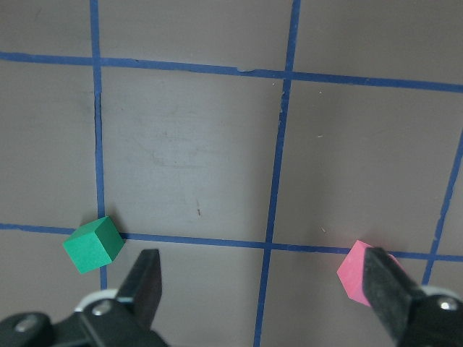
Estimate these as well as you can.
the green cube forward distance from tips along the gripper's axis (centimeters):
25.3
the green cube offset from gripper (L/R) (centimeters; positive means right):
-20.4
